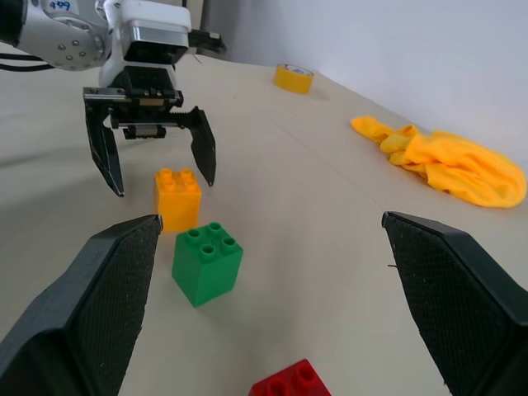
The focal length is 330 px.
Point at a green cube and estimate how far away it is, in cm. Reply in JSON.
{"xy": [208, 256], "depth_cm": 19.5}
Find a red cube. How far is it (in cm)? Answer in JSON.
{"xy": [298, 379], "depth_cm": 14.8}
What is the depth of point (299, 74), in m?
0.69
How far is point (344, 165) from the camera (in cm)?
44.9
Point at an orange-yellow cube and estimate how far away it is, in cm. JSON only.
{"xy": [176, 189], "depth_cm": 24.5}
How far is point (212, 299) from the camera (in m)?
0.22
